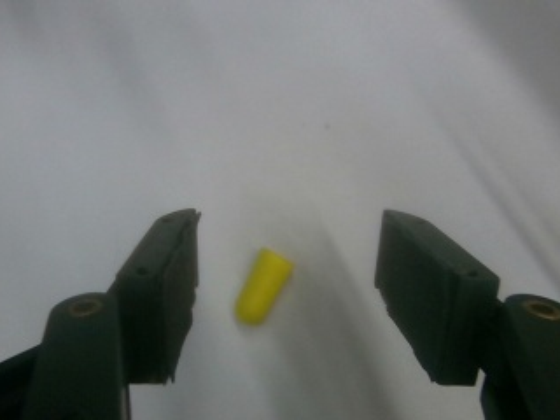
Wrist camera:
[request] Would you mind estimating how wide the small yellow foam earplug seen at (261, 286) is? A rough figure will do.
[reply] around 1cm
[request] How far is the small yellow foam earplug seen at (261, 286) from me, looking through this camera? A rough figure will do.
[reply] around 12cm
